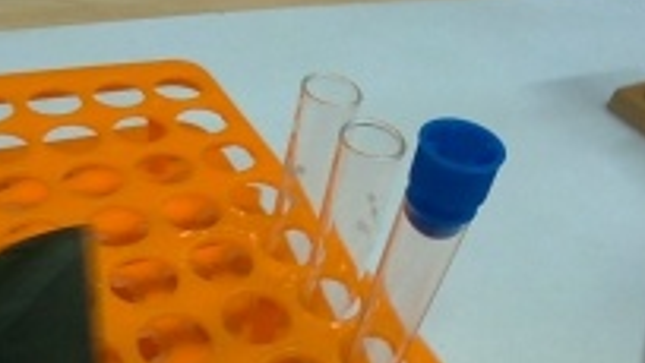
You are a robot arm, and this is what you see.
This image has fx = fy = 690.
the blue-capped tube near (428, 247) z distance from camera - 0.141 meters
measured distance the blue-capped tube near (428, 247) to the orange rack near (115, 333) - 0.080 meters
extra depth of the spot at (415, 33) over the spot at (184, 276) - 0.276 meters
